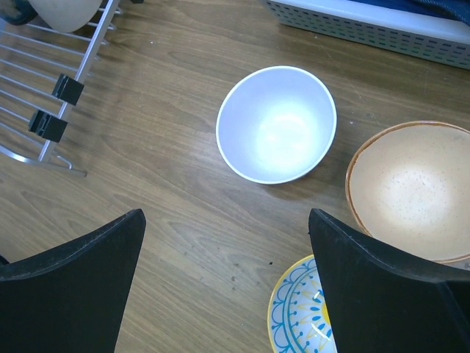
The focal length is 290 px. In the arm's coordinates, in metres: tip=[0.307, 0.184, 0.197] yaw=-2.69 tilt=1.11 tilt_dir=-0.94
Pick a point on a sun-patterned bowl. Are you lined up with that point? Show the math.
Sun-patterned bowl: pixel (299, 326)
Going straight down, the gripper lands at: (288, 227)
Error right in the picture ~ 0.009 m
Error up in the picture ~ -0.096 m
Picture right, in the arm's axes = (cos(yaw), sin(yaw)) = (cos(-2.69), sin(-2.69)) = (-0.900, -0.436)
Picture up, in the arm's axes = (-sin(yaw), cos(yaw)) = (0.436, -0.900)
Move = error right * picture right + error up * picture up = 0.009 * (-0.900, -0.436) + (-0.096) * (0.436, -0.900) = (-0.050, 0.082) m
New position = tip + move = (0.307, 0.184) + (-0.050, 0.082) = (0.257, 0.266) m
Length of the move = sqrt((-0.050)**2 + 0.082**2) = 0.096 m
Lined up (within 0.02 m)? 0.096 >= 0.02, so no
